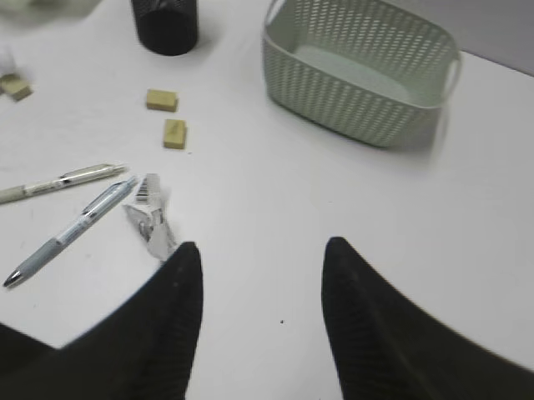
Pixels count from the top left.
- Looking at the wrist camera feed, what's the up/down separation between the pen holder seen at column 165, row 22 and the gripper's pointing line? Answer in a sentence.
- Move 47 mm up.
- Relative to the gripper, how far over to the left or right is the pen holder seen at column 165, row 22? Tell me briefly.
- Estimate: 105 mm left.
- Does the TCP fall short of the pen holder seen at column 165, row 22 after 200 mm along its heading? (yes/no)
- yes
